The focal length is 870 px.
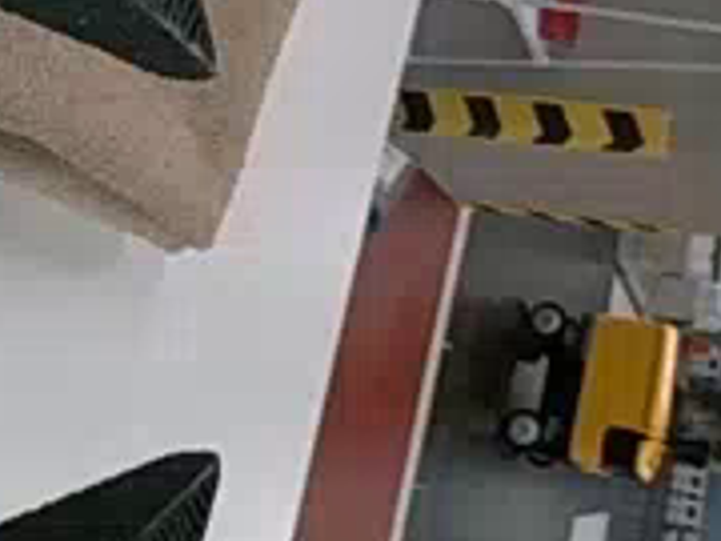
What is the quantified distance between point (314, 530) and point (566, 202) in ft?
4.132

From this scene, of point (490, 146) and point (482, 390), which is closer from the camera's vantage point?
point (490, 146)

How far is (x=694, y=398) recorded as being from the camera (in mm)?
13038

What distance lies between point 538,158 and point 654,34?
477 mm

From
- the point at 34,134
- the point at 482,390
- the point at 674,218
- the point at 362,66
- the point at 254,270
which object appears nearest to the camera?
the point at 34,134

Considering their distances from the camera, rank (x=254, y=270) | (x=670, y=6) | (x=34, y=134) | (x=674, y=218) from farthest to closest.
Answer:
(x=674, y=218)
(x=670, y=6)
(x=254, y=270)
(x=34, y=134)

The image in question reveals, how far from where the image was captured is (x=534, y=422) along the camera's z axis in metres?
3.901

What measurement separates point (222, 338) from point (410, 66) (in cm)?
204.3

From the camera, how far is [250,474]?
510mm

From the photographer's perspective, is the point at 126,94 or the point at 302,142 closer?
the point at 126,94

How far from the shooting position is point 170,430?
0.439 metres

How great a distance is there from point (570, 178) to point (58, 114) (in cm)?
234.1

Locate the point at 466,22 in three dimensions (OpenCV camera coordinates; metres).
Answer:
(0.294, -0.682, 2.372)

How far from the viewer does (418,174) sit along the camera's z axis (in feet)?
9.262

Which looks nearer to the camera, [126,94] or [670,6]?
[126,94]

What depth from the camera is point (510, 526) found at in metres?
4.313

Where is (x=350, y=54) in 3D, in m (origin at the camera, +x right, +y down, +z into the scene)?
(-0.004, -0.133, 0.544)

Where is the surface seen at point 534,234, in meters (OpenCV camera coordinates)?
(0.847, -0.175, 4.146)

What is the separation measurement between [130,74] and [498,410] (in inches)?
145.61

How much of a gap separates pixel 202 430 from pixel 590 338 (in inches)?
148.68

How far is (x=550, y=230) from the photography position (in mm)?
4407

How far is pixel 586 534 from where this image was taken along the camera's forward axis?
20.950 ft

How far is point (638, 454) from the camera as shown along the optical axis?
3.770 meters
